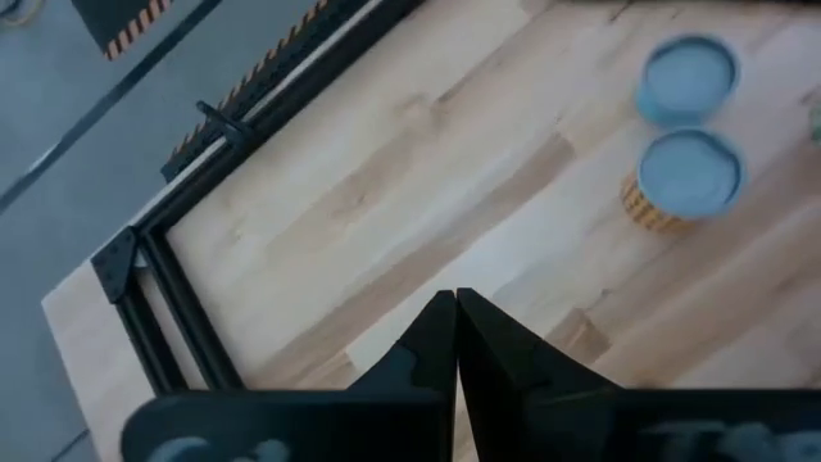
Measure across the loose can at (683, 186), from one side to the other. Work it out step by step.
Actual span ≈ 6.3 cm
Opposite edges: (664, 135), (697, 220)
Span in the image = √((697 − 664)² + (220 − 135)²) = 91 px
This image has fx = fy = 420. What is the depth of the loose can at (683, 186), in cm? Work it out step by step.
Distance from the camera = focal length × actual span ÷ span in the image = 420 × 6.3 ÷ 91 = 29.1 cm
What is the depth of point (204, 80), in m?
1.697
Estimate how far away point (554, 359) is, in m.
0.067
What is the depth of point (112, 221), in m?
1.710
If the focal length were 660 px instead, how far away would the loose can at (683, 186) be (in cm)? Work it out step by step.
Distance from the camera = focal length × actual span ÷ span in the image = 660 × 6.3 ÷ 91 = 45.7 cm
